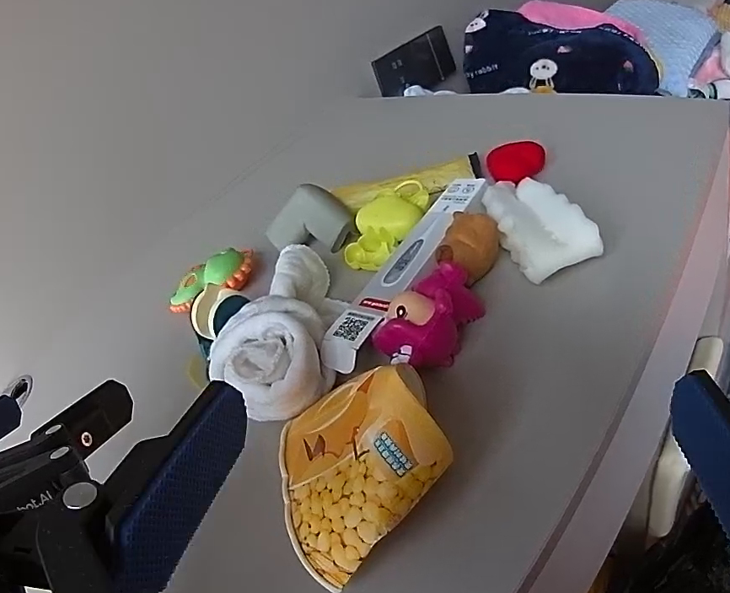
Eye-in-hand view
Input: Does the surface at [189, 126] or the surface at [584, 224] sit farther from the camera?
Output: surface at [189, 126]
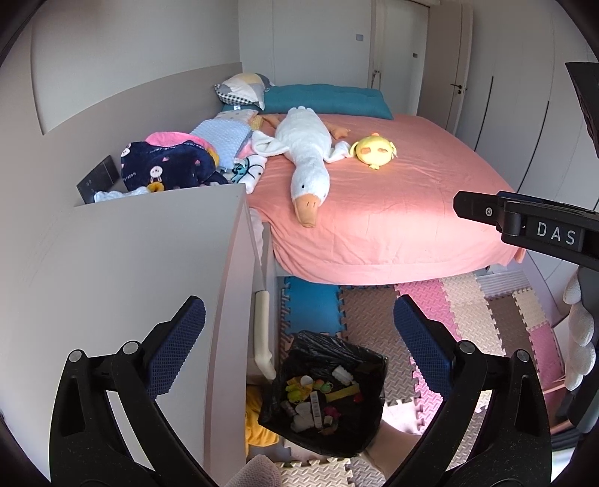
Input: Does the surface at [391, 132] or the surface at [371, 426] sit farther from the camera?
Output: surface at [391, 132]
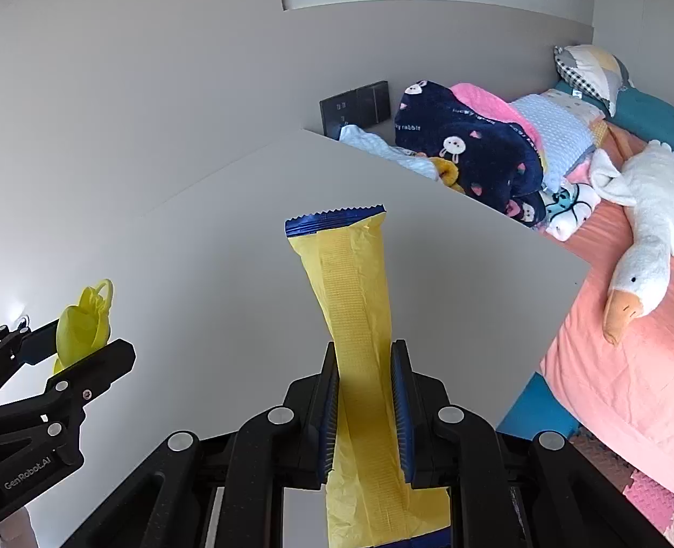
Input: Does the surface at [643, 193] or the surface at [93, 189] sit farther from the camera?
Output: surface at [643, 193]
